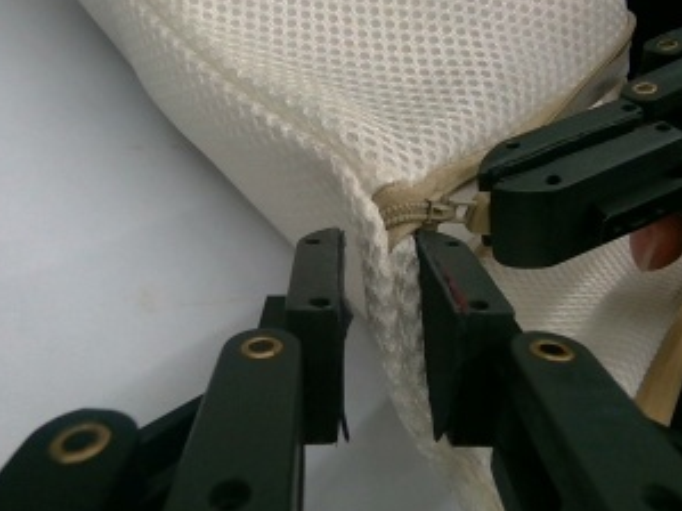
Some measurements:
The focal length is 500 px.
What's the z-distance of the spot at (240, 217) from the camera in centimetres? Round it. Tell me briefly.
Close to 17 cm.
I need to know which is nearer the camera, the spot at (411, 249) or the spot at (220, 58). Tell me briefly.
The spot at (411, 249) is closer to the camera.
What's the distance to the spot at (78, 142) from the camera position in centimetres? Round it. Tell me briefly.
About 18 cm from the camera.
Tell me the depth offset from the spot at (566, 213) to the spot at (206, 220). (in centimetres) Round it. Tell me briefly.
Something like 8 cm.
